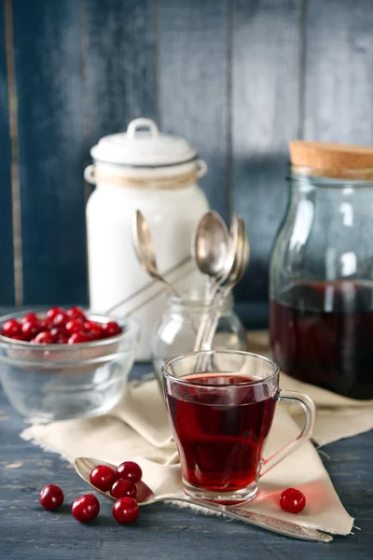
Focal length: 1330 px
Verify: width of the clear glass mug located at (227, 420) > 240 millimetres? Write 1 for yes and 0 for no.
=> 0
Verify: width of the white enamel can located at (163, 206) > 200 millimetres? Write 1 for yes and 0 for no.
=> 0
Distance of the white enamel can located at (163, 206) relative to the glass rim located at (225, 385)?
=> About 35.4 centimetres, straight-line.
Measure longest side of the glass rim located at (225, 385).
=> Roughly 7.8 centimetres at its longest.
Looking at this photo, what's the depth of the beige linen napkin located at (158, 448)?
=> It's about 98.1 centimetres away.
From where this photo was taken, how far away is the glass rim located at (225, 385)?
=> That's 85.1 centimetres.
